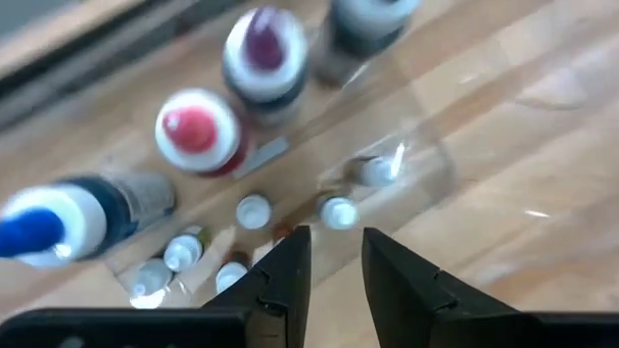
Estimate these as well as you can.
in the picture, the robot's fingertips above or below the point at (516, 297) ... Above.
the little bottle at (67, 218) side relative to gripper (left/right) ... Left.
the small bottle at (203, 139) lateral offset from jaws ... 46 millimetres left.
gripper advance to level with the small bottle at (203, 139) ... 11 millimetres.
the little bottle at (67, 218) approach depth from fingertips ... 6 millimetres.
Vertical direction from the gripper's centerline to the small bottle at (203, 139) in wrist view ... Up.
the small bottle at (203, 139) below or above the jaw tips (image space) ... Above.
